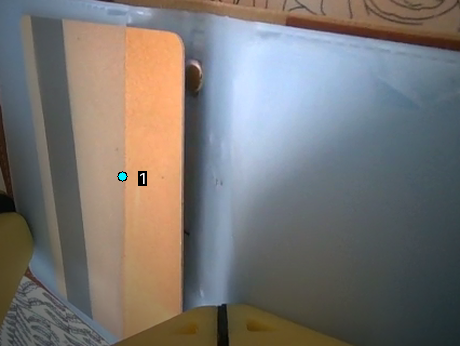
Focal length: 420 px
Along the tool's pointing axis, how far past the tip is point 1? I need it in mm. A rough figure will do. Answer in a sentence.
I'd say 15 millimeters.
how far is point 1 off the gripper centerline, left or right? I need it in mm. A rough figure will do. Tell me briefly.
From here, 22 millimeters to the left.
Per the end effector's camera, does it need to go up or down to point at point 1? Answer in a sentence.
The gripper should go up.
